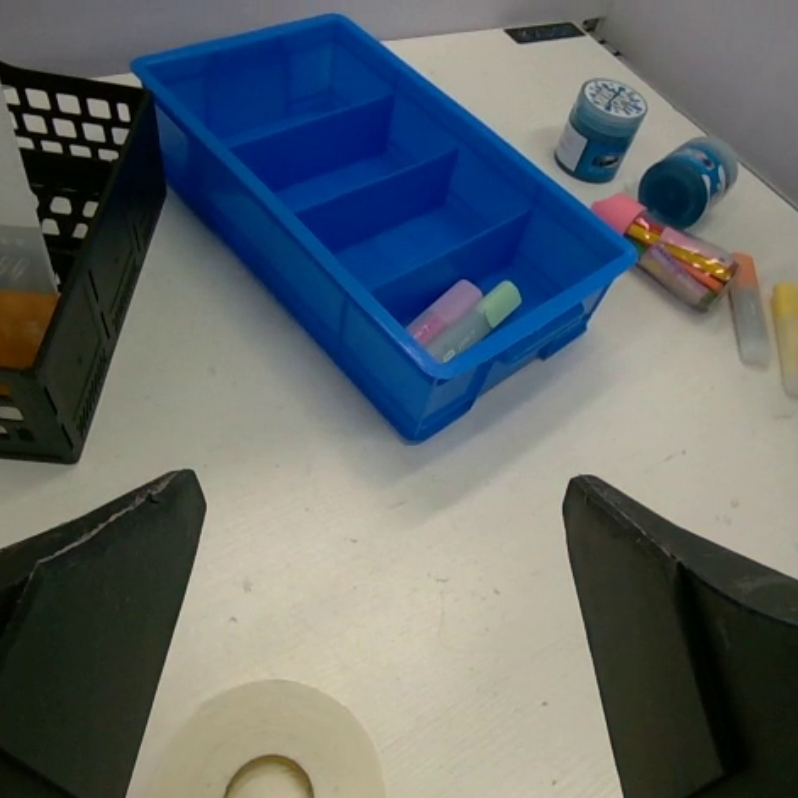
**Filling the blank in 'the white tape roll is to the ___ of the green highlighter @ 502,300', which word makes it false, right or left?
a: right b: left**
a

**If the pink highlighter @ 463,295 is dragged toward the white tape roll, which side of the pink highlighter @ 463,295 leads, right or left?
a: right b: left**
b

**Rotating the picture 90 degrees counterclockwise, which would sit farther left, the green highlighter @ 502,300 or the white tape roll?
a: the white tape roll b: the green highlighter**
b

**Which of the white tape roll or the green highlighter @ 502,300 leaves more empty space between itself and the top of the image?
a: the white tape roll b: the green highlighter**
a

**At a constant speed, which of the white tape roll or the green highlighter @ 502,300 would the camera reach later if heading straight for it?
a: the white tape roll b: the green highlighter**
b

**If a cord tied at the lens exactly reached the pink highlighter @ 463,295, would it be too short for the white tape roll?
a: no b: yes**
a

